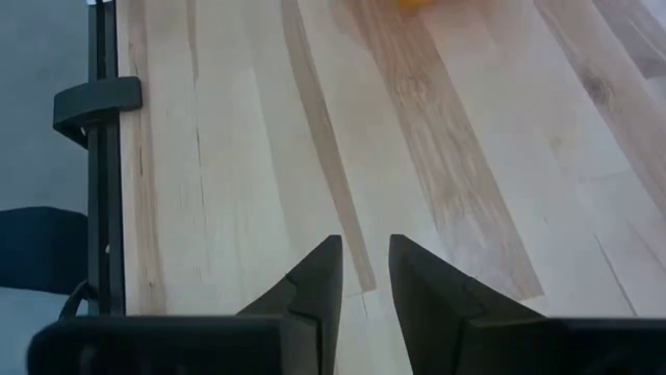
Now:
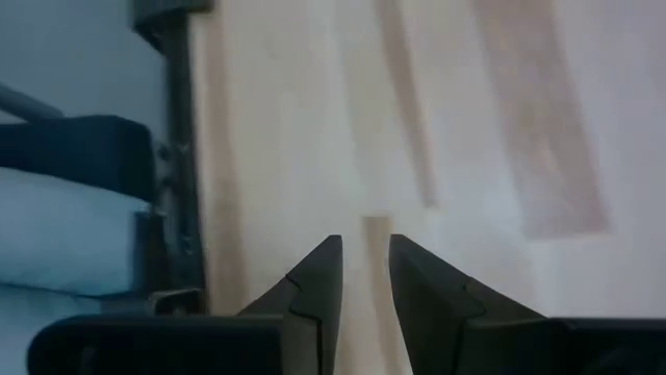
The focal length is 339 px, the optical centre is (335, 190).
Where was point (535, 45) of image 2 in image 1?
[438, 130]
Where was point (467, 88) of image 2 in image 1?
[383, 173]
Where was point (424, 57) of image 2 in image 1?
[341, 147]
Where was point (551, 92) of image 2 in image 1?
[457, 171]
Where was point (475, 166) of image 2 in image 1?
hidden
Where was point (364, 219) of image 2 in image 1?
hidden
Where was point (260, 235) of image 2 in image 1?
hidden
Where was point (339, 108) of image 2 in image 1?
[264, 202]
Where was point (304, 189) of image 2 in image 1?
[231, 288]
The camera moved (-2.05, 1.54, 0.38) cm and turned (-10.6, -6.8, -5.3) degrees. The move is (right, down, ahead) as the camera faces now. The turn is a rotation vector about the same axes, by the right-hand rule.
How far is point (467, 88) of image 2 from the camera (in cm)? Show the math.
Same point in image 1: (383, 173)
Lens distortion: small
Without the rotation = (383, 173) rotated by (10.6, 6.8, 5.3) degrees = (431, 114)
Disparity in x = 431 − 467 = -36 px
Pixels from centre = 431 − 335 = 96 px
Depth = (focal length × move right − pixels from centre × move ahead) / disparity = (339 × (-2.05) − 96 × 0.38) / (-36) = (-694.95 − 36.48) / (-36) = -731.43 / (-36) = 20.3 cm
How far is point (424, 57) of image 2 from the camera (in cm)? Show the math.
Same point in image 1: (341, 147)
Lens distortion: small
Without the rotation = (341, 147) rotated by (10.6, 6.8, 5.3) degrees = (390, 83)
Disparity in x = 390 − 424 = -34 px
Pixels from centre = 390 − 335 = 55 px
Depth = (focal length × move right − pixels from centre × move ahead) / disparity = (339 × (-2.05) − 55 × 0.38) / (-34) = (-694.95 − 20.9) / (-34) = -715.85 / (-34) = 21.1 cm
